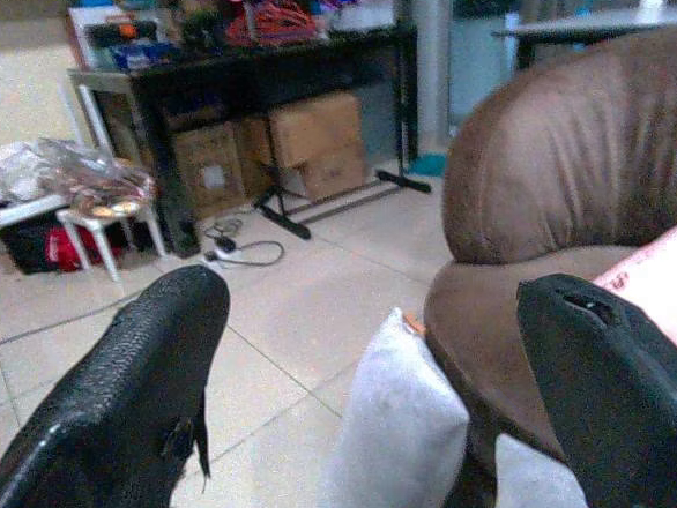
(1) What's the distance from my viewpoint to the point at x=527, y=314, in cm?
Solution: 9.8 cm.
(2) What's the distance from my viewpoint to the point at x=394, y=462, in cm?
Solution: 63.1 cm.
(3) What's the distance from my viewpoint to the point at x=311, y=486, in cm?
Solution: 90.2 cm.
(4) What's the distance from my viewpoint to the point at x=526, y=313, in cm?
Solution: 9.8 cm.
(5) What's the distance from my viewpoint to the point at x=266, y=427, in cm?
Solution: 104.0 cm.
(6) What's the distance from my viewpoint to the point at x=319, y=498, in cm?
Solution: 83.5 cm.
